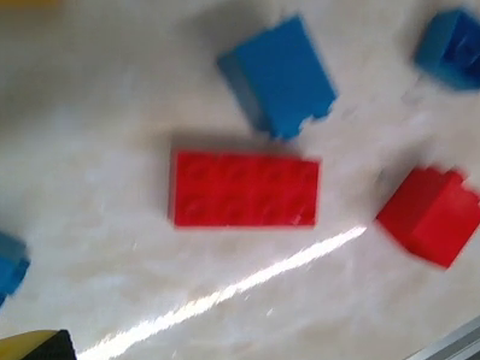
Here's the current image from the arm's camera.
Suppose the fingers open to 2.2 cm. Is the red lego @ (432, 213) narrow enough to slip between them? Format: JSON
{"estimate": false}
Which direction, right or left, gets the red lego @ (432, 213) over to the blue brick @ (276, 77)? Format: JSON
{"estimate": "left"}
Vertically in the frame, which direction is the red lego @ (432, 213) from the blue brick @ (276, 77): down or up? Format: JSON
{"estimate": "down"}
